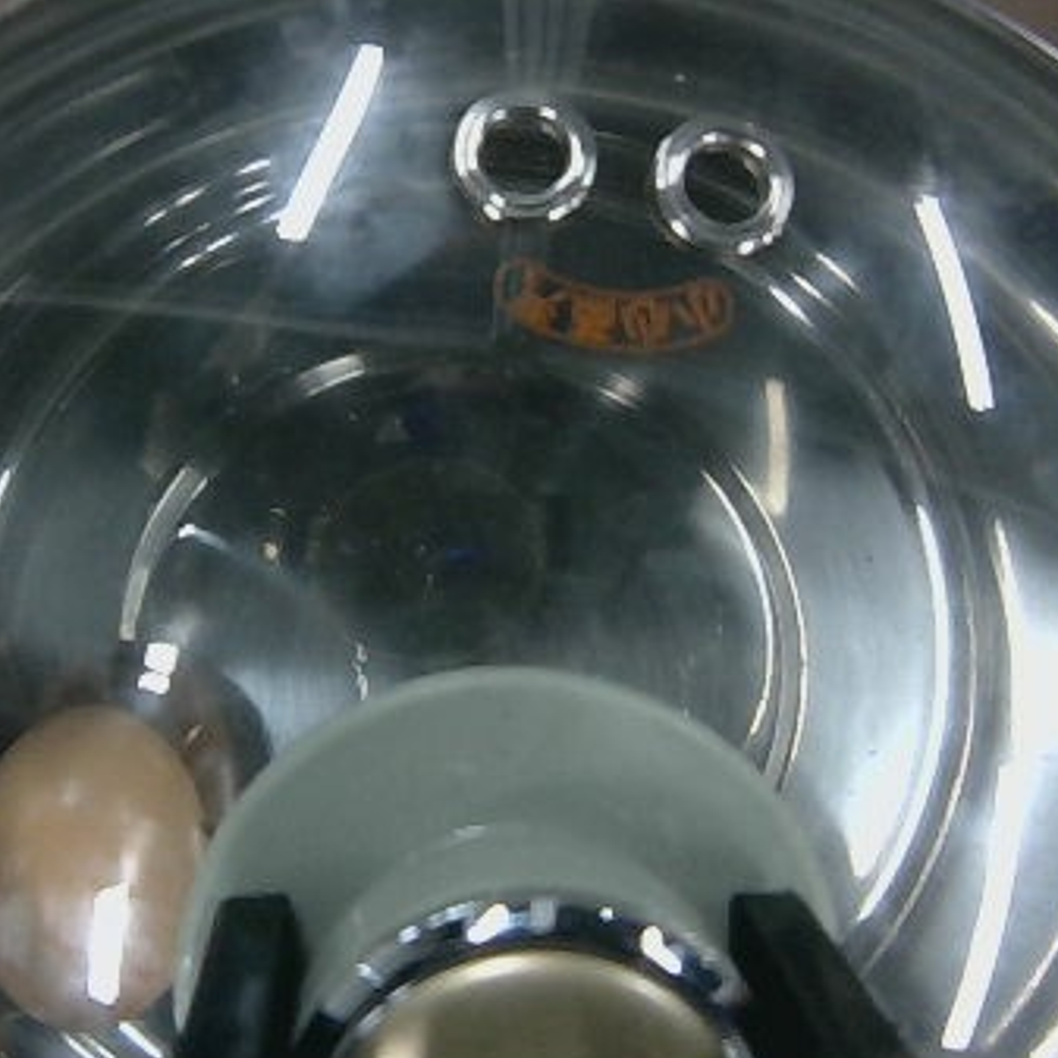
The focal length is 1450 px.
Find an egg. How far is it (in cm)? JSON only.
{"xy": [86, 833], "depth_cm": 24.6}
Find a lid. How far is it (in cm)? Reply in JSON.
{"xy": [390, 205], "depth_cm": 23.9}
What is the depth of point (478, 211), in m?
0.241
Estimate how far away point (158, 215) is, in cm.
21.7
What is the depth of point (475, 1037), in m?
0.125
